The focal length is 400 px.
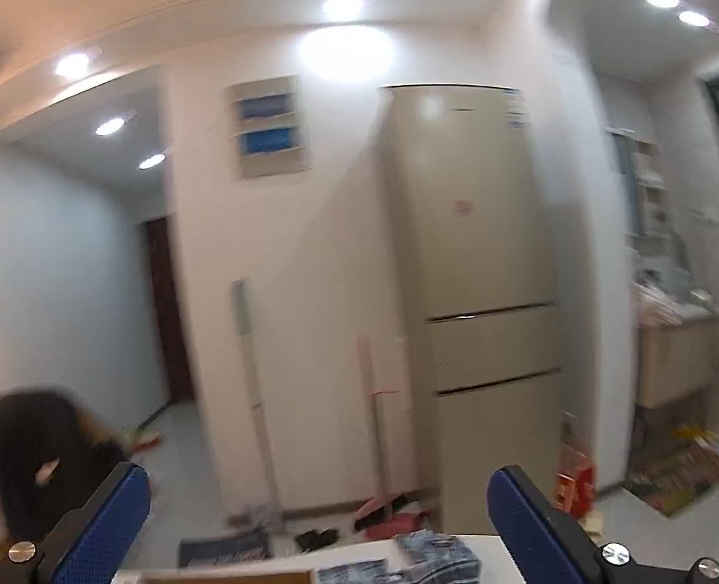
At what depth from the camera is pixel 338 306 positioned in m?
1.76

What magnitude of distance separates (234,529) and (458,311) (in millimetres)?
1467

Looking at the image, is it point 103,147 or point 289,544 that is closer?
point 289,544

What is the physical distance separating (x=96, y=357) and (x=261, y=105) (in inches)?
96.04

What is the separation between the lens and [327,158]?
1760mm

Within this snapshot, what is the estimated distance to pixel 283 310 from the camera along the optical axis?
5.676 ft

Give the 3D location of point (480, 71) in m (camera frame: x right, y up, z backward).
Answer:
(0.673, 1.205, -1.873)

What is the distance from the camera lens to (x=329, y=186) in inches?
69.33

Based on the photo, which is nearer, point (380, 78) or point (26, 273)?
point (380, 78)

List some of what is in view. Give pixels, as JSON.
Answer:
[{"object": "white counter", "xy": [480, 551]}]

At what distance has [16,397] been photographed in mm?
1092

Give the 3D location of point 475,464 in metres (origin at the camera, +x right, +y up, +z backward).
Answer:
(0.439, -0.611, -1.331)

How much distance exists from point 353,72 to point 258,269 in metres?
1.08

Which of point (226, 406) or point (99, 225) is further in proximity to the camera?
point (99, 225)

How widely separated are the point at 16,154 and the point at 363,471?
298.2 cm

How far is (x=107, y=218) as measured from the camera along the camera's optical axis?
11.000 ft

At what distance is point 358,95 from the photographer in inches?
70.19

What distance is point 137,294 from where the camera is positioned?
12.656 ft
